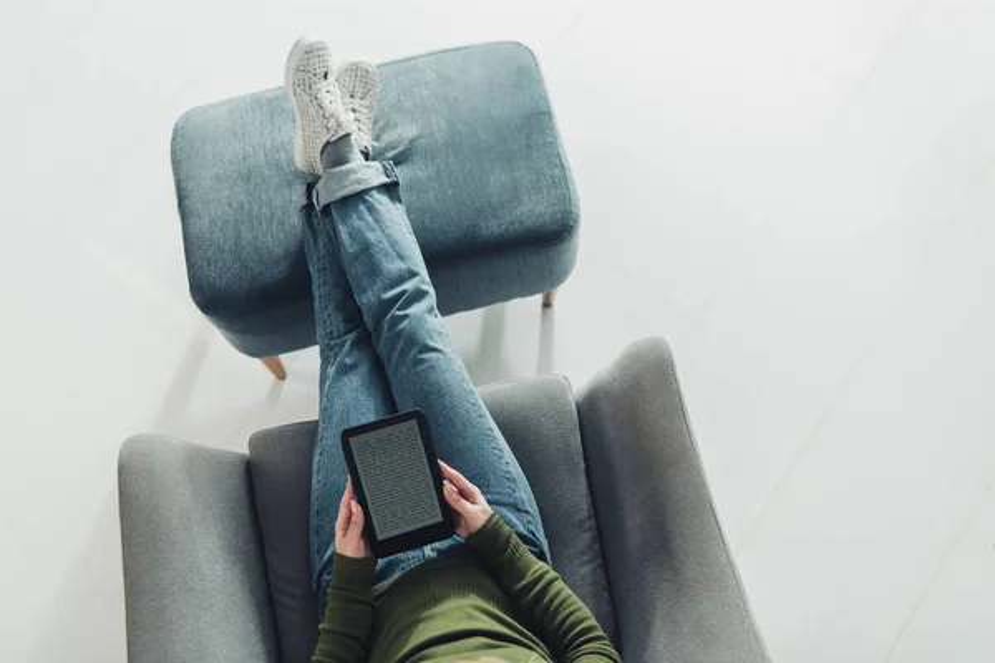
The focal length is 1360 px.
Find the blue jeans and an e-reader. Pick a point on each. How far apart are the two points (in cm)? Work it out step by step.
Blue jeans: pixel (390, 362), depth ≈ 189.0 cm
E-reader: pixel (398, 483), depth ≈ 174.5 cm
Offset across the image ≈ 15.4 cm
Depth offset = 189.0 − 174.5 = 14.5 cm
Straight-line distance = √(offset across the image² + depth offset²) = √(15.4² + 14.5²) = 21.2 cm
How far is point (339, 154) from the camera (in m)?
1.98
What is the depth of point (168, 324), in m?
2.44
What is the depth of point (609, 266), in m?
2.45
